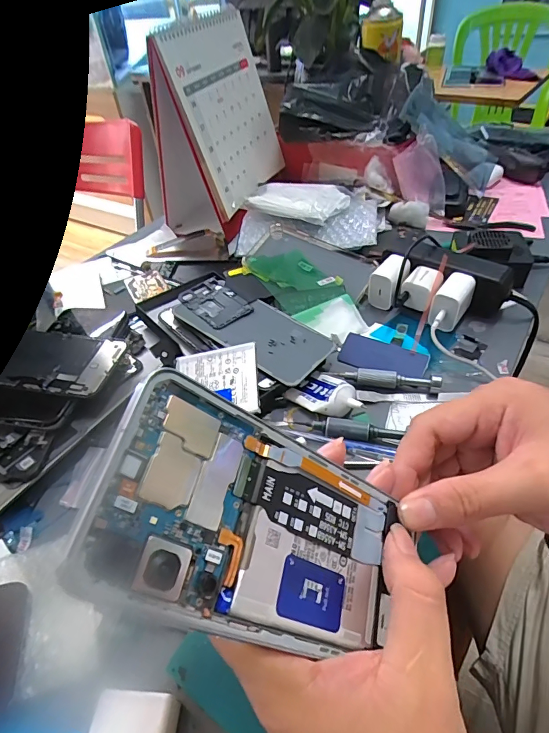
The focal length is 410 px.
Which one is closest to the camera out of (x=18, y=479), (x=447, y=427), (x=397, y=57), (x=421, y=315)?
(x=447, y=427)

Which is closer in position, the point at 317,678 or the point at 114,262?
the point at 317,678

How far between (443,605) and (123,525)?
0.128m

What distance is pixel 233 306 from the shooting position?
16.71 inches

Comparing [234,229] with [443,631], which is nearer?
[443,631]

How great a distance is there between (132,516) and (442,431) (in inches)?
6.54

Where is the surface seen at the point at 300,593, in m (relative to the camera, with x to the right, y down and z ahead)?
(0.010, 0.089, 0.157)

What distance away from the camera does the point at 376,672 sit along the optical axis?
15.2 cm

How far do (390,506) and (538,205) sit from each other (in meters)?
0.595

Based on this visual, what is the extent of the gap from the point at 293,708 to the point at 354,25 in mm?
885

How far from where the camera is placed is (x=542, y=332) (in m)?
1.445

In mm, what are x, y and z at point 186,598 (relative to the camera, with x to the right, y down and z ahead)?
(-29, 76, 132)

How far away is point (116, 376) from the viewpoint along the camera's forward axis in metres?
0.382

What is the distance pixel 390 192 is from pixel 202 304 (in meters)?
0.345

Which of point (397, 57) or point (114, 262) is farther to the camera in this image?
point (397, 57)

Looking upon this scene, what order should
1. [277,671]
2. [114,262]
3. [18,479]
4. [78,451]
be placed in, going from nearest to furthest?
[277,671] < [18,479] < [78,451] < [114,262]

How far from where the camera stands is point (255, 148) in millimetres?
643

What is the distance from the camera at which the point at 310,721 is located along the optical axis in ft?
0.456

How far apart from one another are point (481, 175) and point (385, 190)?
181 mm

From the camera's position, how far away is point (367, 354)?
407mm

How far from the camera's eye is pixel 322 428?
342 millimetres

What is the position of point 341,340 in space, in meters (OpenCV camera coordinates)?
(0.069, -0.026, 0.428)

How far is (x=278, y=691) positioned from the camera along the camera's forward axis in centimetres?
14.2
